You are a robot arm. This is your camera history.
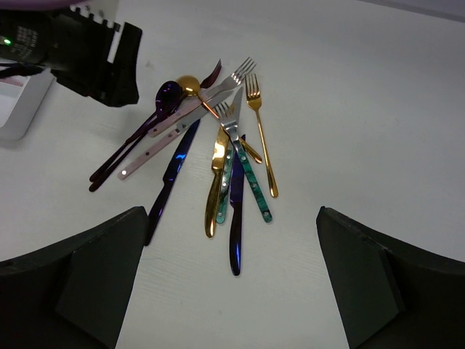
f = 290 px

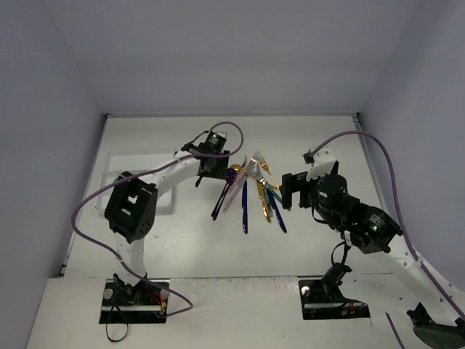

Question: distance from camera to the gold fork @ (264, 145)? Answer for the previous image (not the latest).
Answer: 454 mm

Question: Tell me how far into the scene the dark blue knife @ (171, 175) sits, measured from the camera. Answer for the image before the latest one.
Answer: 440 mm

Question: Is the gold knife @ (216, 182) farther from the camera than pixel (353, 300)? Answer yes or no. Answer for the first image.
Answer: yes

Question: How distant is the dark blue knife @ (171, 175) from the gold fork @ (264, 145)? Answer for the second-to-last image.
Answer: 152 mm

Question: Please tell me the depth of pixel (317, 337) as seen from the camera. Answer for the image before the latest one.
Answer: 370 mm

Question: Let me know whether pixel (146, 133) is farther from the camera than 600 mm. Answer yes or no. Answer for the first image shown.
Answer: no

